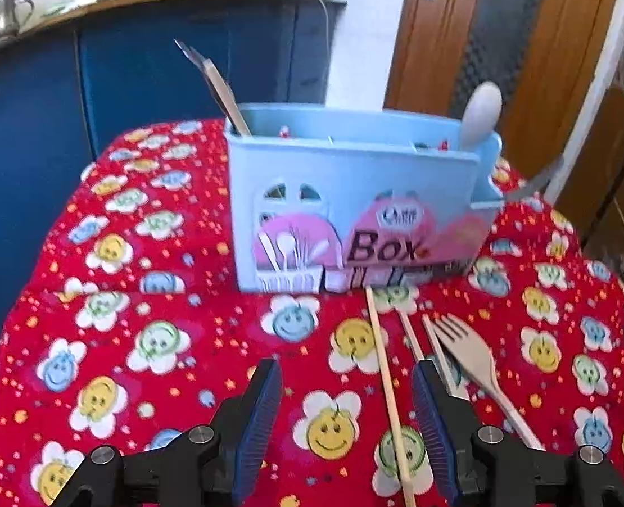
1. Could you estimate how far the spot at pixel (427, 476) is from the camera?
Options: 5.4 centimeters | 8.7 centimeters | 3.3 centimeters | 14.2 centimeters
14.2 centimeters
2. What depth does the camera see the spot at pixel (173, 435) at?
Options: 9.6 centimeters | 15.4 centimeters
15.4 centimeters
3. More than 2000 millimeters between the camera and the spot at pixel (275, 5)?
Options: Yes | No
No
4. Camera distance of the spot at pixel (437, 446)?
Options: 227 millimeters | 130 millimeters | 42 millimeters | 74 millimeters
74 millimeters
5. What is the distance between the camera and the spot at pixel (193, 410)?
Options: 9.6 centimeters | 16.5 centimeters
16.5 centimeters
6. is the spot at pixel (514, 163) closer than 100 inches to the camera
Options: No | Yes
Yes
